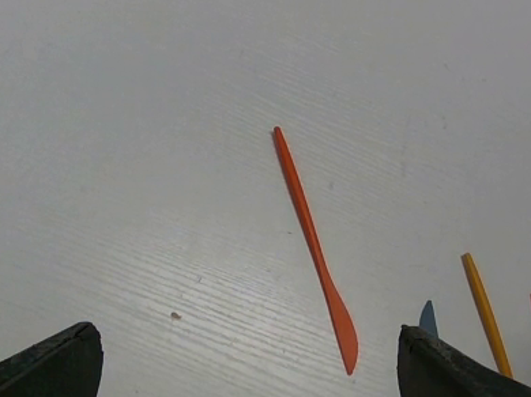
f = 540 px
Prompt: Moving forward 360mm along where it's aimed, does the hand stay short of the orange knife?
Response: no

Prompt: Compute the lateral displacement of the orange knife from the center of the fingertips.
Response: 39mm to the right to line up with the orange knife.

